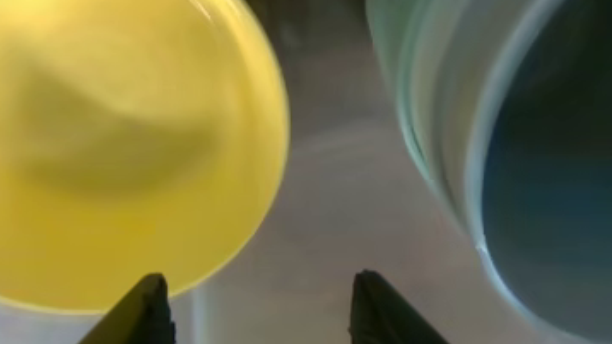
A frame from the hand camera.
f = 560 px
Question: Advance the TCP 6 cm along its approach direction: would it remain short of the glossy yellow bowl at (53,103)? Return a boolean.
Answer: true

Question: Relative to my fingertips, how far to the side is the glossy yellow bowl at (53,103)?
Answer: left by 7.6 cm

